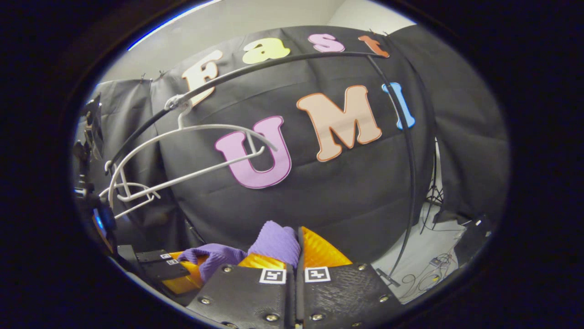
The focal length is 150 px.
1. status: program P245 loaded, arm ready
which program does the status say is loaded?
the loaded program is P245.
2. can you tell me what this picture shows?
a fisheye view of a gripper holding something purple near a black rail with white hangers, in front of a black backdrop with colourful letters on it.
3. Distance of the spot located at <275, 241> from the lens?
3.9 inches
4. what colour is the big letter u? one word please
purple
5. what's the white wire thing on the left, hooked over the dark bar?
it's a white clothes hanger.
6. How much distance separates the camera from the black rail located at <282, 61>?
8.7 inches
